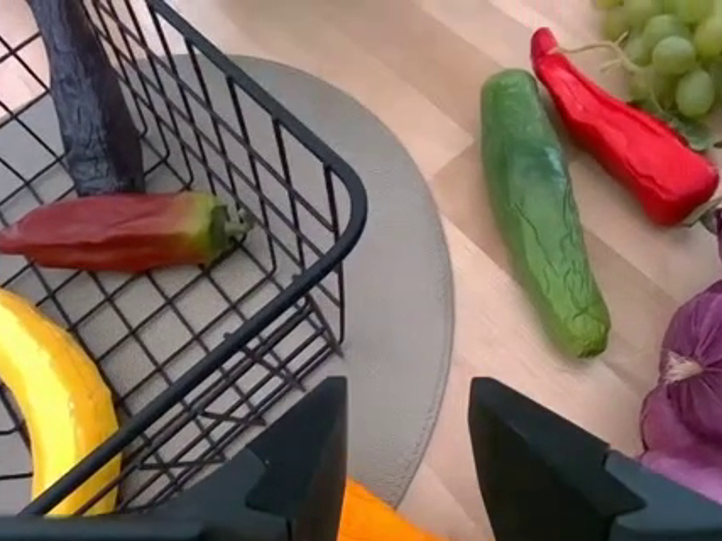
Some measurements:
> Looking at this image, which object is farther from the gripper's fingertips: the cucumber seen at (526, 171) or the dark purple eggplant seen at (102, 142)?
dark purple eggplant
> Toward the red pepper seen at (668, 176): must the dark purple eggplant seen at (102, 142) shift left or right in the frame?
right
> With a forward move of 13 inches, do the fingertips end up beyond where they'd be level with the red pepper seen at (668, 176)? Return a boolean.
True
